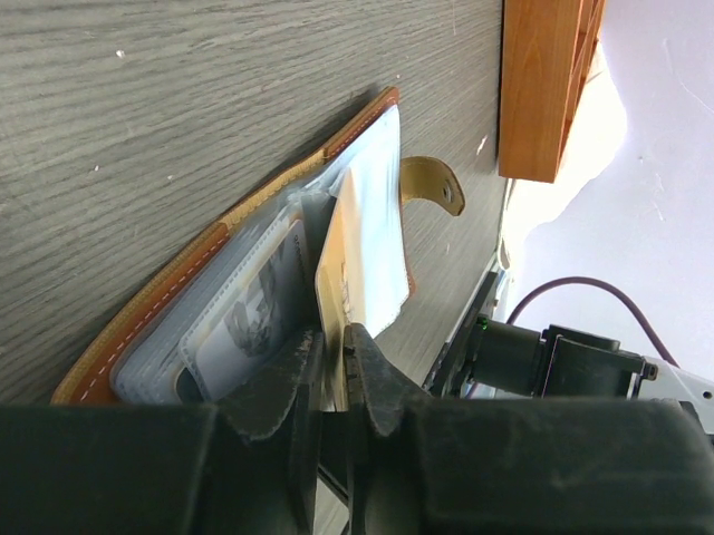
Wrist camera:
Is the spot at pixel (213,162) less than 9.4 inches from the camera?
yes
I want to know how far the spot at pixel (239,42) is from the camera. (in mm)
around 113 millimeters
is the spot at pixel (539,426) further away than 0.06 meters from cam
no
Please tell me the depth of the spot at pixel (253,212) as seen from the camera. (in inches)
around 5.1 inches
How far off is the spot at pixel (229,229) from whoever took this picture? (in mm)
around 121 millimeters
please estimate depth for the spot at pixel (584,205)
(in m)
around 0.678 meters
